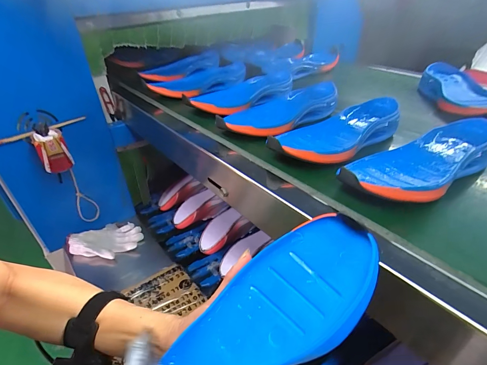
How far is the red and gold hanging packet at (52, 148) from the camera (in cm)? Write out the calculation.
Edge pixels: (50, 127), (69, 170)
Physical span ≈ 11.4 cm
Apparent span = sqrt((69 - 50)^2 + (170 - 127)^2) = 47 px
Focal length ≈ 290 px
Distance from the camera = focal length * physical span / apparent span = 290 * 11.4 / 47 = 70.3 cm
